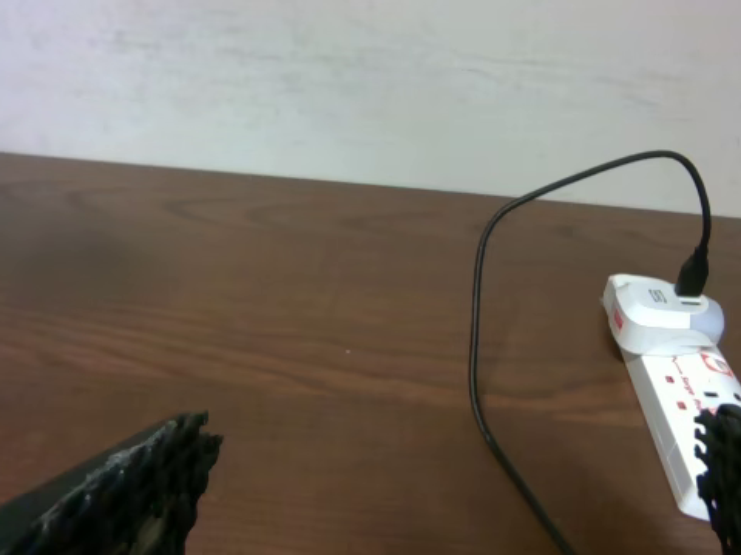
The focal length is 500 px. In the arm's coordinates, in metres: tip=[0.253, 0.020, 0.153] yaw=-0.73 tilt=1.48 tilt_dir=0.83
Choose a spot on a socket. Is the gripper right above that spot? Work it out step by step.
Socket: pixel (673, 384)
Where the gripper would land: below the image
Offset right in the image ≈ 0.145 m
Offset up in the image ≈ 0.166 m
Image right, in the arm's axes = (cos(yaw), sin(yaw)) = (cos(-0.73), sin(-0.73)) = (0.745, -0.667)
Image up, in the arm's axes = (-sin(yaw), cos(yaw)) = (0.667, 0.745)
Move = offset right × image right + offset up × image up = 0.145 × (0.745, -0.667) + 0.166 × (0.667, 0.745) = (0.219, 0.027) m
Target = tip + move = (0.253, 0.020) + (0.219, 0.027) = (0.472, 0.047) m
Distance to move = √(0.219² + 0.027²) = 0.221 m
Lined up (within 0.02 m)? 0.221 ≥ 0.02, so no
